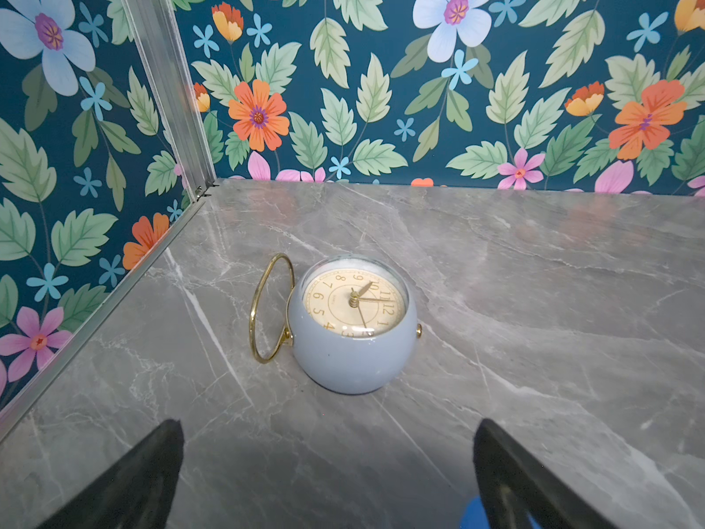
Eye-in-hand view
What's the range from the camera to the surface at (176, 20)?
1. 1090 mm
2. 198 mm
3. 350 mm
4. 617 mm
3
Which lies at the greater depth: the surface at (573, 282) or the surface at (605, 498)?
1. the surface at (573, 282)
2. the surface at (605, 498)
1
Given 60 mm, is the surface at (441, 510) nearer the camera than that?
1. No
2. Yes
1
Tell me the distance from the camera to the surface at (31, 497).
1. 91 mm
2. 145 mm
2
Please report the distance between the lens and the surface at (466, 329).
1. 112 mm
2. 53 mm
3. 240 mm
3
